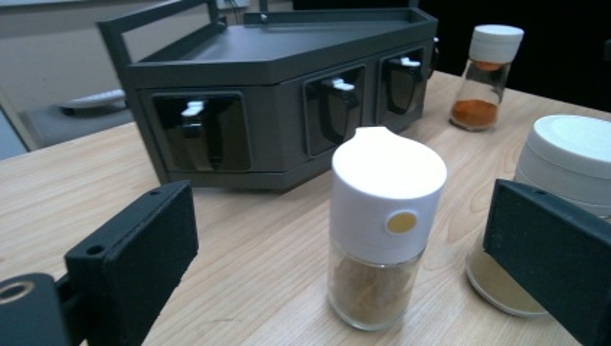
In the real scene, the round cap near (x=569, y=173) and the spouted cap near (x=382, y=231) are separated by 0.106 m, point to point.
The direct distance between the dark grey corner rack near (x=288, y=65) and point (x=288, y=36) works out to 0.169 m.
Taking depth into account, point (x=81, y=118) and point (x=131, y=182) are 2.017 m apart.
